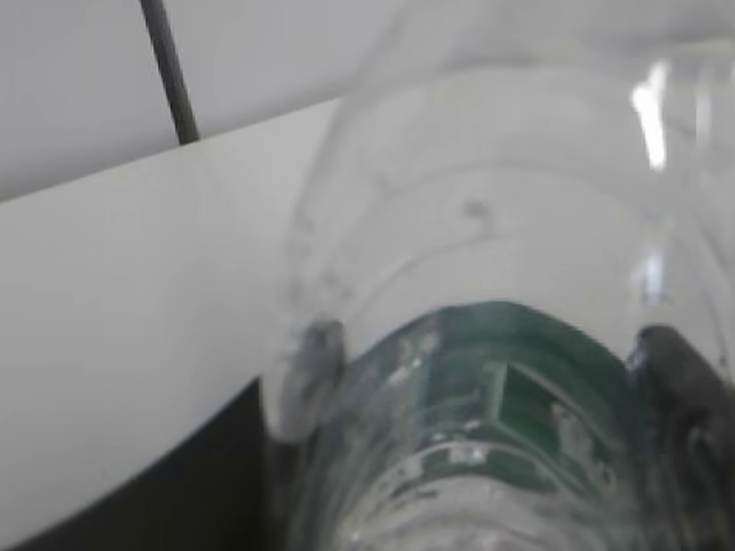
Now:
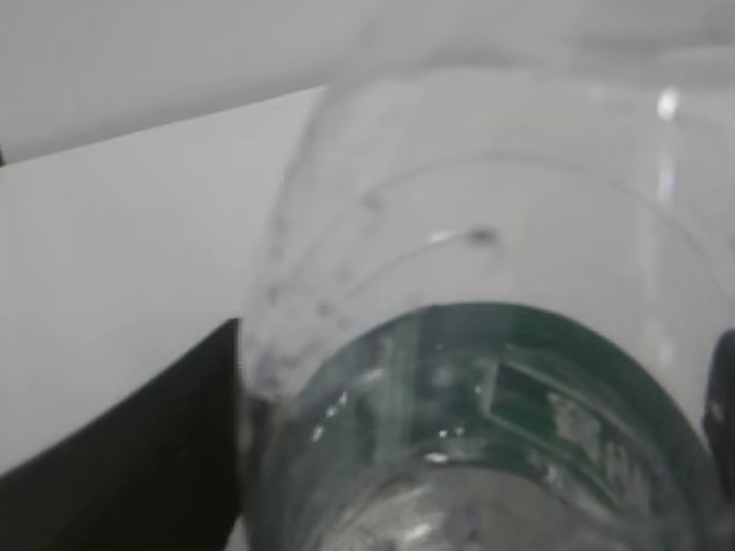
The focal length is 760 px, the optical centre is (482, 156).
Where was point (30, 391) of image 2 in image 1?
[259, 335]
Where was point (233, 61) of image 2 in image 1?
[366, 58]
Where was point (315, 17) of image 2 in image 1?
[432, 19]
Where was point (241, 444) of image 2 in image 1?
on the gripper
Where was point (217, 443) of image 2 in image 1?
on the gripper
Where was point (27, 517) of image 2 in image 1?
on the gripper
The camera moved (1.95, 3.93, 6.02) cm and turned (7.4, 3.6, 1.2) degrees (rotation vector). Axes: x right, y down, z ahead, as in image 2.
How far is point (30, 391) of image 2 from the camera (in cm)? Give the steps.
In image 1: (259, 335)
Lens distortion: small
With the camera's turn undone = (259, 335) rotated by (-7.4, -3.6, -1.2) degrees = (201, 453)
Parallax in x = 201 − 30 = 171 px
Pixels from centre = 201 − 482 = -281 px
Depth = (focal length × move right − pixels from centre × move ahead) / parallax = (760 × 1.95 − (-281) × 6.02) / 171 = (1482 − (-1691.62)) / 171 = 3173.62 / 171 = 18.6 cm
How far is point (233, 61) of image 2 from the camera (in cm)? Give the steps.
In image 1: (366, 58)
Lens distortion: small
With the camera's turn undone = (366, 58) rotated by (-7.4, -3.6, -1.2) degrees = (317, 159)
Parallax in y = 159 − 61 = 98 px
Pixels from centre = 159 − 156 = 3 px
Depth = (focal length × move down − pixels from centre × move ahead) / parallax = (760 × 3.93 − 3 × 6.02) / 98 = (2986.8 − 18.06) / 98 = 2968.74 / 98 = 30.3 cm
